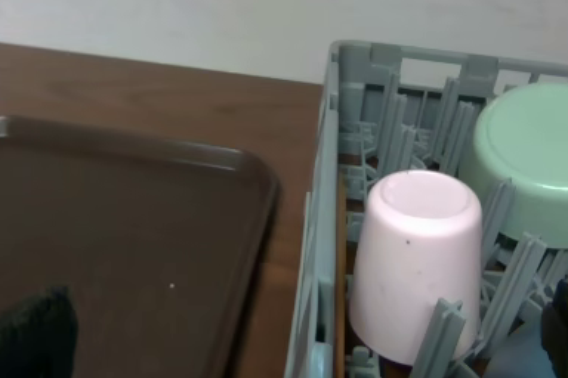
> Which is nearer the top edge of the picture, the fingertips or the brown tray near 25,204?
The brown tray near 25,204.
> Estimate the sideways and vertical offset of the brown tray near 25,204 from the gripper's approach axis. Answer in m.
Left: 0.213m / down: 0.120m.
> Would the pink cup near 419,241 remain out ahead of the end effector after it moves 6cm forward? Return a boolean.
True
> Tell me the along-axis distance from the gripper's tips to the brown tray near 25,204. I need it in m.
0.242m.
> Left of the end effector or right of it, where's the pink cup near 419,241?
Right.
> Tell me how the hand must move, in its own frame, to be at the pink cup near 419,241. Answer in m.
Right: 0.054m / down: 0.062m / forward: 0.115m.
